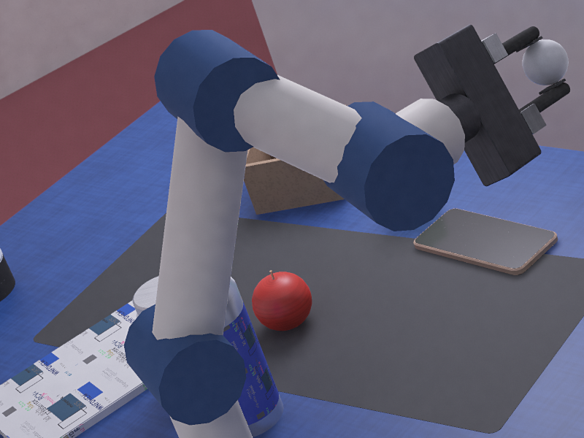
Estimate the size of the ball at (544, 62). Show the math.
True span: about 3.9 cm
Edge pixels: (529, 78), (561, 46)
Apparent span = sqrt((561 - 529)^2 + (78 - 46)^2) = 45 px
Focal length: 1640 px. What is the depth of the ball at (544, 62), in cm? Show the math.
Distance = focal length * true span / apparent span = 1640 * 3.9 / 45 = 142.1 cm
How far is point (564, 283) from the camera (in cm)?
162.2
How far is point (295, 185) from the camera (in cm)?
189.2
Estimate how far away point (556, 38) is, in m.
2.053
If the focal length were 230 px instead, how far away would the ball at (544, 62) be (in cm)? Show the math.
Distance = focal length * true span / apparent span = 230 * 3.9 / 45 = 19.9 cm
